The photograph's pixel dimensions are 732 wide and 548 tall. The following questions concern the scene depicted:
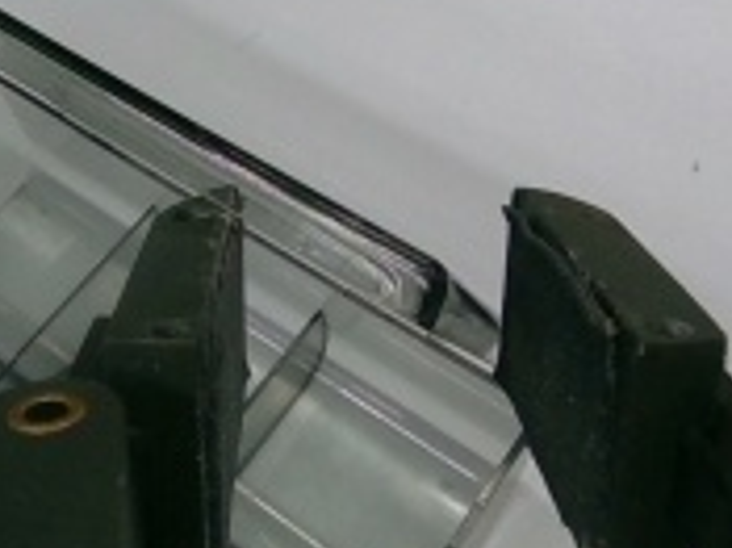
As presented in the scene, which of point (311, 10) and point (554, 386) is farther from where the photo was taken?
point (311, 10)

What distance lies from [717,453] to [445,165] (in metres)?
0.213

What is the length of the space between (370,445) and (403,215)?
72mm

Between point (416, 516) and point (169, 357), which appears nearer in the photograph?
point (169, 357)

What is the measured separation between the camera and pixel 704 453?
76mm

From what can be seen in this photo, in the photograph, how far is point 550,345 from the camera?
9.1 cm

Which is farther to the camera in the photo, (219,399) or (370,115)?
(370,115)

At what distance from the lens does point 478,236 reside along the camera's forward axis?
0.268m

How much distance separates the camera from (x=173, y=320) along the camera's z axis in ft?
0.253

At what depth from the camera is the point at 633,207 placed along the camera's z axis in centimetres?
27.0

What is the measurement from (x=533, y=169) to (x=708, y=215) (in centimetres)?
5.2

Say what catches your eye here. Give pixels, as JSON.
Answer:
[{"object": "lid", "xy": [69, 94]}]

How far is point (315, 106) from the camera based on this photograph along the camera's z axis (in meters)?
0.296

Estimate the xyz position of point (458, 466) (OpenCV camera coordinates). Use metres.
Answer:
(0.023, 0.049, 0.234)

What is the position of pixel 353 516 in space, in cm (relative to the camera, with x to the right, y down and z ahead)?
(-0.3, 6.1, 23.1)

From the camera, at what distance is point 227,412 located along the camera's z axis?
84 millimetres

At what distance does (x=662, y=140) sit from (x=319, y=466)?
0.143 metres

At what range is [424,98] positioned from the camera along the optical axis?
29.4cm
